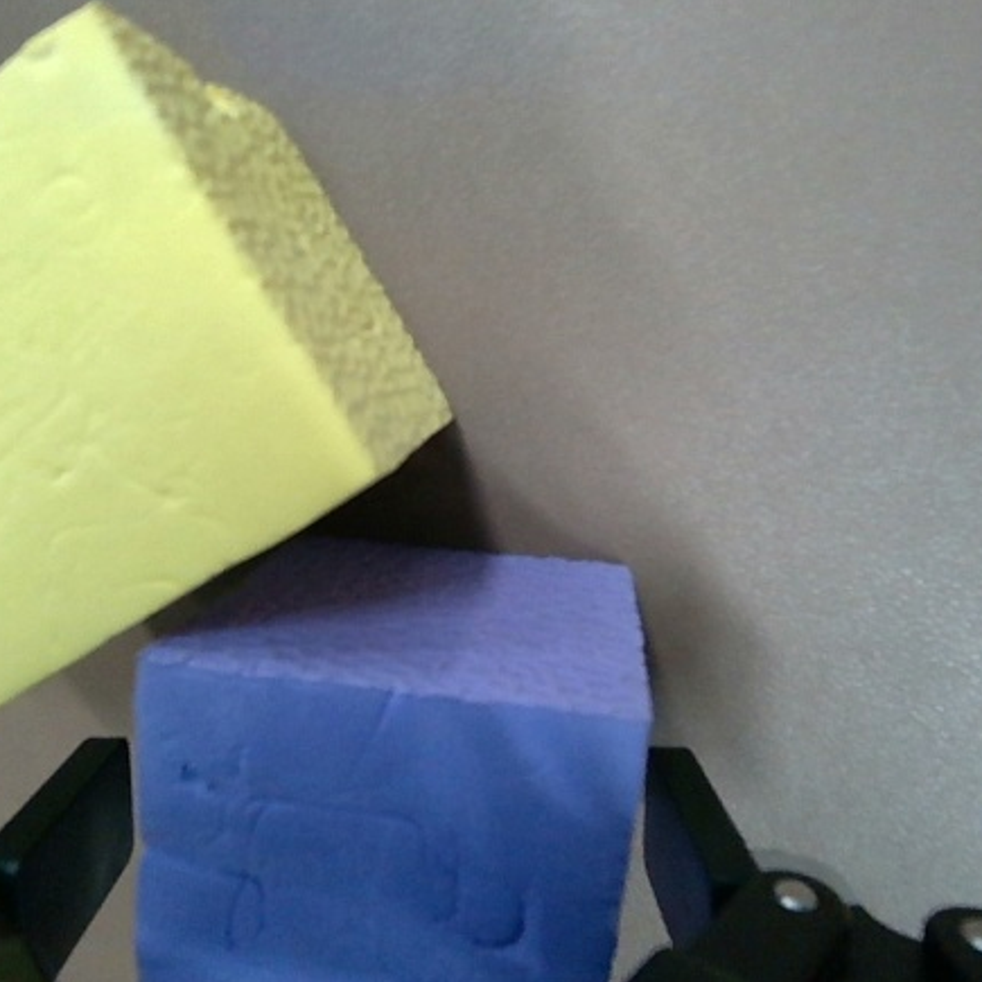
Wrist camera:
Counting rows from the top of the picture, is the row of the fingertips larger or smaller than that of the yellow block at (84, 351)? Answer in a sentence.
The row number is larger for the fingertips.
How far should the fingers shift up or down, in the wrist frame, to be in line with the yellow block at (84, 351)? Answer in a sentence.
To line the gripper up with the yellow block at (84, 351) in its own frame, it must move 80 mm up.
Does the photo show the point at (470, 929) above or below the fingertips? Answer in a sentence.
The point at (470, 929) appears below the fingertips in the photo.
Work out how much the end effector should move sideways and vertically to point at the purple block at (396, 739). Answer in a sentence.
The planar move that aligns the end effector with the purple block at (396, 739) is 5 mm right and 35 mm up.
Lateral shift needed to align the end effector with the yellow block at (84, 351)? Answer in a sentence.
To be in line with the yellow block at (84, 351), the fingertips should slide 29 mm left.
